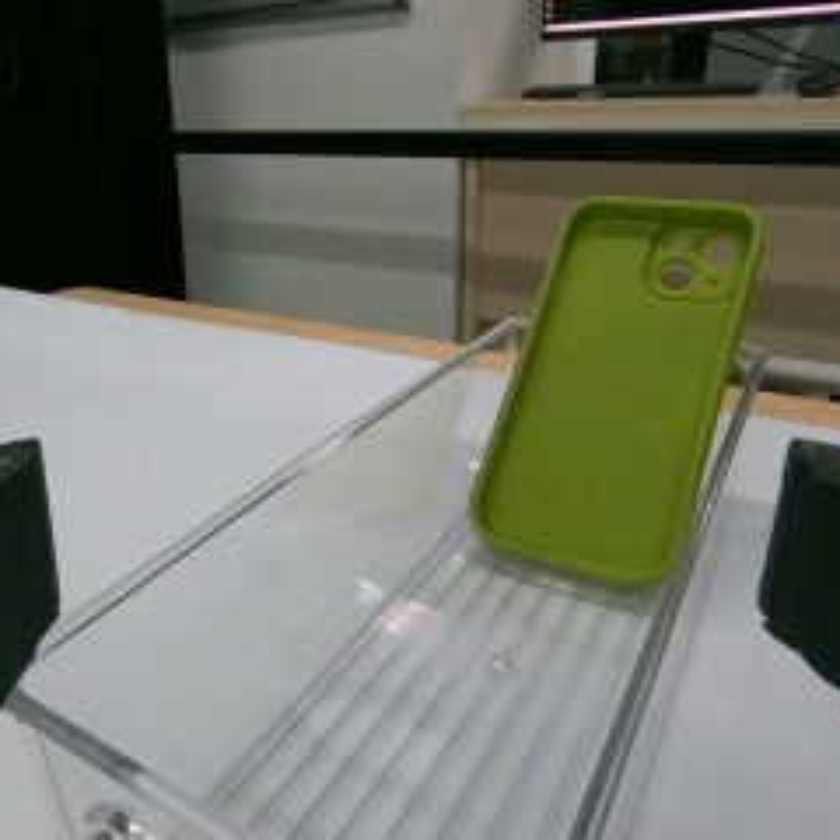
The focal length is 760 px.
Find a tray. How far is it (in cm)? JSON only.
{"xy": [341, 677], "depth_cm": 22.8}
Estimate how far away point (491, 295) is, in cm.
157.2
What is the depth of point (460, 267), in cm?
155.8
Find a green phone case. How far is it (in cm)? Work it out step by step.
Location: (603, 428)
Endpoints: (521, 349), (719, 407)
Size in the image = sqrt((719 - 521)**2 + (407 - 349)**2) = 206 px
Physical size ~ 7.5 cm
Depth = focal length * physical size / size in the image = 760 * 7.5 / 206 = 27.7 cm
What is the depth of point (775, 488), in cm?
32.6
